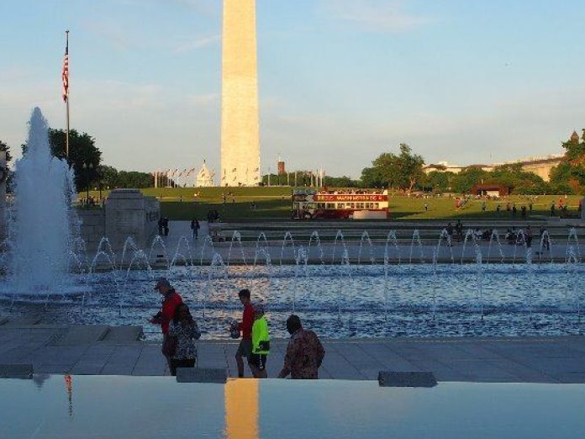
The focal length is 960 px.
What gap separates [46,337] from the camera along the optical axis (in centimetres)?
1724

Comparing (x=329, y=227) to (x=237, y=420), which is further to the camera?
(x=329, y=227)

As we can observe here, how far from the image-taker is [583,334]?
19502mm

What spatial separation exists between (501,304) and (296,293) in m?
5.62

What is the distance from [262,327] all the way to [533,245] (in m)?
36.6

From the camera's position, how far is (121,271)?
110 ft

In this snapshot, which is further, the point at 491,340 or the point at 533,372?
the point at 491,340

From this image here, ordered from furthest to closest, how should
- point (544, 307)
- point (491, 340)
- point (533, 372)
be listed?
point (544, 307) > point (491, 340) > point (533, 372)

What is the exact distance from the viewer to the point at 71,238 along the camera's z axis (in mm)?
40836

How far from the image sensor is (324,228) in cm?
5899

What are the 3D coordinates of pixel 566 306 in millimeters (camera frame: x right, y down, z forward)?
(6710, 2130, 23779)

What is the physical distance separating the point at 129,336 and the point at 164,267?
693 inches

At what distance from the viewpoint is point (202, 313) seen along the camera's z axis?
22.5m

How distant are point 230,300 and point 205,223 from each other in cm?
3961

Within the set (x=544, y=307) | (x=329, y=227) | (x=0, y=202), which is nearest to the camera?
(x=544, y=307)

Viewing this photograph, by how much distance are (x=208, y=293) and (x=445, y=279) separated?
330 inches

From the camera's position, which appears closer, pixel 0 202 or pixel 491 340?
pixel 491 340

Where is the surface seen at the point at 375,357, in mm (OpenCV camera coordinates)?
(1309, 2190, 15248)

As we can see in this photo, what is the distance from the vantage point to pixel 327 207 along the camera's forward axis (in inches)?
2822

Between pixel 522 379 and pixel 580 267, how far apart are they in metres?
23.6

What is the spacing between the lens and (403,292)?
88.8 ft

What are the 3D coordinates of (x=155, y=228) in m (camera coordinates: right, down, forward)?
(-7.49, 0.48, 52.25)

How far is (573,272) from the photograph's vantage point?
1324 inches
